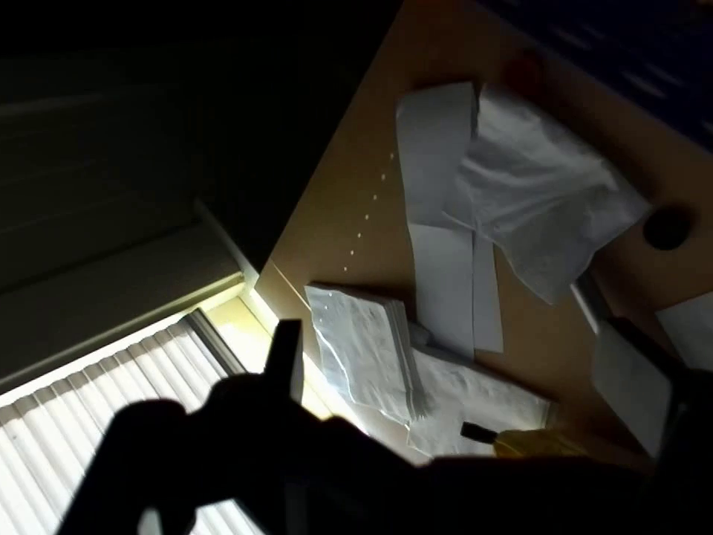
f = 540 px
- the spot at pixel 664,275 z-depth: 18.5 inches
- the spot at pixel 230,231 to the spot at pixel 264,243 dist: 2.7 inches
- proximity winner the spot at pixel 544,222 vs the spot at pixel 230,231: the spot at pixel 544,222
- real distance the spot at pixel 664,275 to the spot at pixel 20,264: 32.7 inches
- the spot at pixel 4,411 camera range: 30.9 inches
